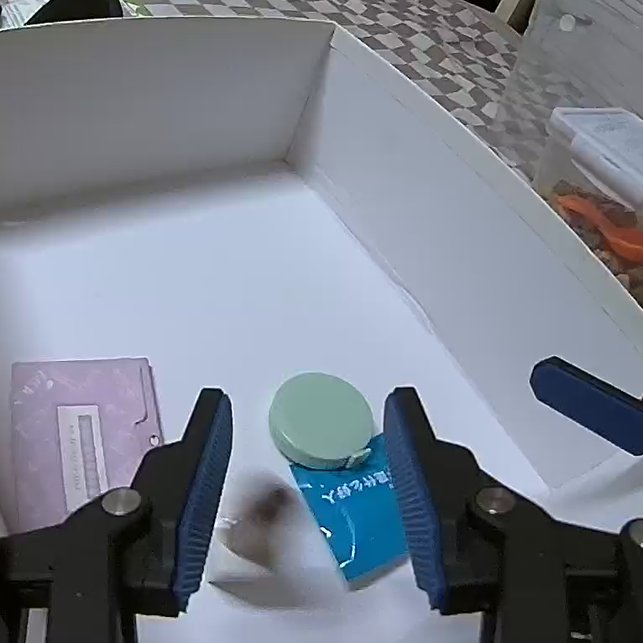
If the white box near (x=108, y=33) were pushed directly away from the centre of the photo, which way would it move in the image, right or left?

left

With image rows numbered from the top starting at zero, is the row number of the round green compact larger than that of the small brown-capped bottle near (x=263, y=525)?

no

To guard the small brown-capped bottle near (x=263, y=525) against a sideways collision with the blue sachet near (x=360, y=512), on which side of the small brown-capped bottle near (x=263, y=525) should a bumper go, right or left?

right

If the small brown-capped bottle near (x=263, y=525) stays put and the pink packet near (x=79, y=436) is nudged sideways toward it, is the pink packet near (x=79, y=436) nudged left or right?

right

